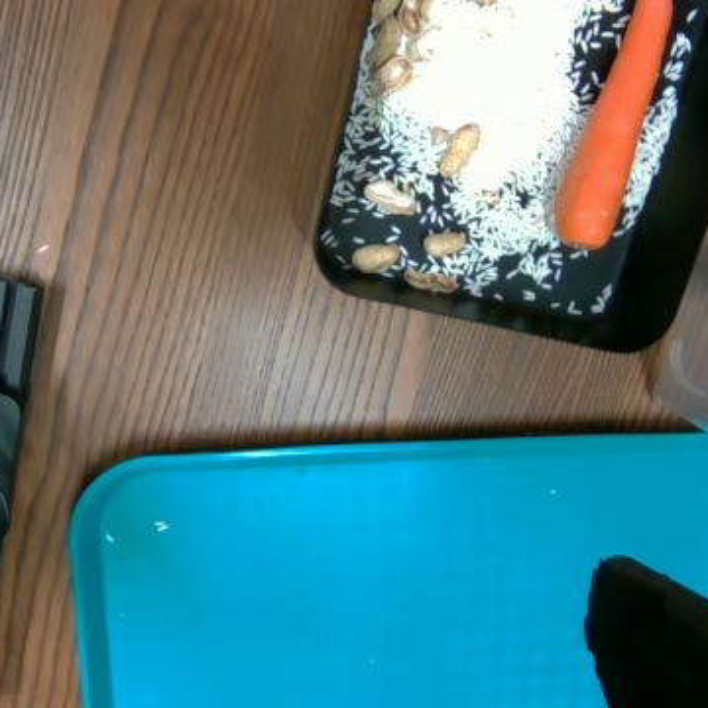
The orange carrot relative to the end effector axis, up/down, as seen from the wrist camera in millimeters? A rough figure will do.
9 mm up
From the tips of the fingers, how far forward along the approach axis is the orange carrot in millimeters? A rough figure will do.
roughly 244 mm
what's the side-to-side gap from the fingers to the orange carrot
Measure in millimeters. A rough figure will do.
149 mm right
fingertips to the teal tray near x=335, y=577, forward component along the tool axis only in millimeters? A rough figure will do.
roughly 210 mm
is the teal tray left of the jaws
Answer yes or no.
no
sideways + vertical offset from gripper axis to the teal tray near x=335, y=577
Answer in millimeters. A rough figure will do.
28 mm right, then 211 mm down
